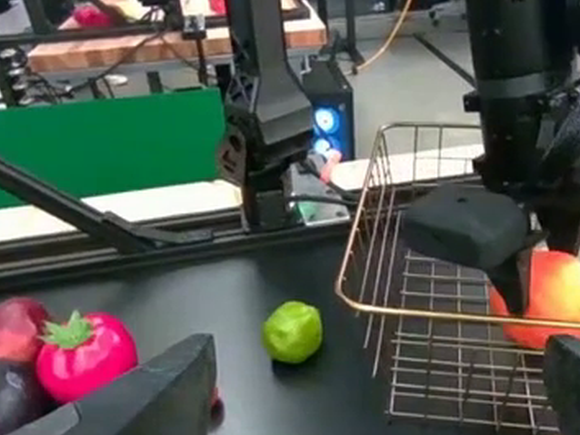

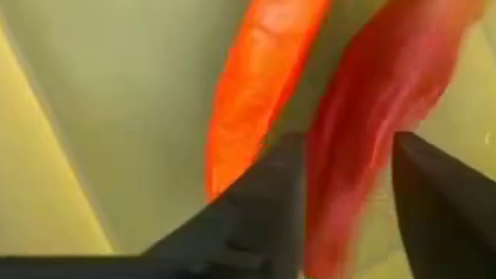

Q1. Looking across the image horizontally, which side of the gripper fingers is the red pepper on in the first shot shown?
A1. Left

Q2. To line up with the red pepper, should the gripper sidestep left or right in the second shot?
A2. Right

